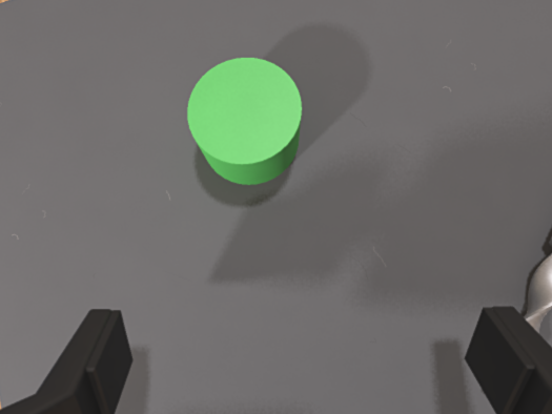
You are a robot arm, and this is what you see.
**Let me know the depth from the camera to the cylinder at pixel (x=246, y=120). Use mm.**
119

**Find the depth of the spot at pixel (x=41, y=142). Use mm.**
144

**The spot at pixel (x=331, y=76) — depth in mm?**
146

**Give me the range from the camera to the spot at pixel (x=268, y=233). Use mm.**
134

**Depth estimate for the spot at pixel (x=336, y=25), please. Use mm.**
151

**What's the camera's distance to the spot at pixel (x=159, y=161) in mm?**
141

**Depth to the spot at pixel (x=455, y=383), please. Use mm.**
122

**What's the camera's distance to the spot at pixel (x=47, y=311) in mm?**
129

